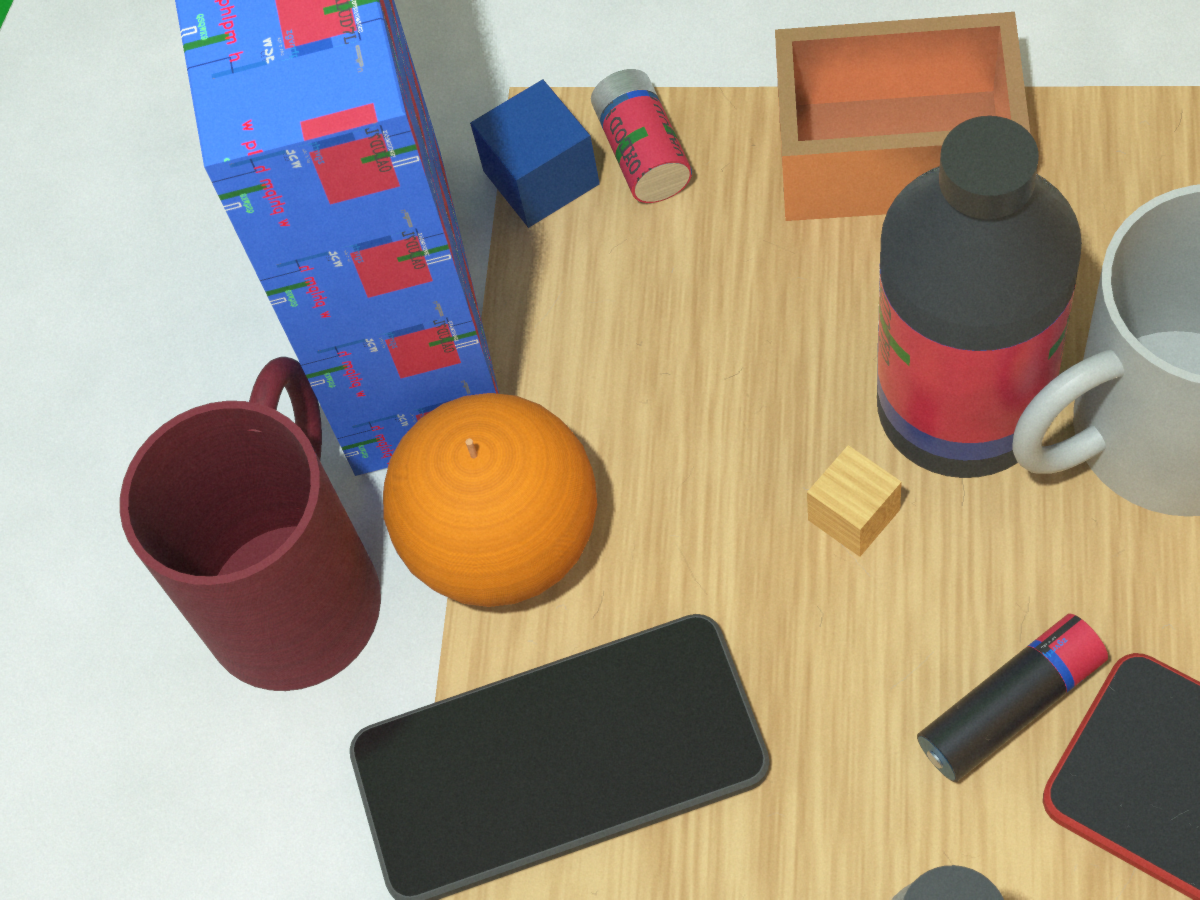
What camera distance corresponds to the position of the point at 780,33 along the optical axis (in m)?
0.807

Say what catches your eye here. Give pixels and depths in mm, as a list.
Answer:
- block [535, 153]: 806 mm
- battery [641, 136]: 816 mm

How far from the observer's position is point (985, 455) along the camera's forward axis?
2.444 feet

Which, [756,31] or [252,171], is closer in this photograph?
[252,171]

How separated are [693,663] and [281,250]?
8.29 inches

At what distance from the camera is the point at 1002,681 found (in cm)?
70.3

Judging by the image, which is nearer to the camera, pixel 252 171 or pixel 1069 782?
pixel 252 171

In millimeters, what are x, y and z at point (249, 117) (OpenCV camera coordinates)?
(-105, -99, 610)

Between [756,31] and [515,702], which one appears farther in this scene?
[756,31]

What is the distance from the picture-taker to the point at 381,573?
2.527 feet

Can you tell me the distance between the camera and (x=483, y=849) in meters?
0.708

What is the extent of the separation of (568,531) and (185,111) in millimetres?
293

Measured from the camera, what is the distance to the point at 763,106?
0.847 metres

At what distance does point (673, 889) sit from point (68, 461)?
11.67 inches

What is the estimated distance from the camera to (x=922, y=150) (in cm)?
77.8

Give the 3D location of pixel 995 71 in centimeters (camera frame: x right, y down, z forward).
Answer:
(15.9, -15.2, 82.2)

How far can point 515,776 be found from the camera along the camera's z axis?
719 millimetres

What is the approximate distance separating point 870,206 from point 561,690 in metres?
0.234
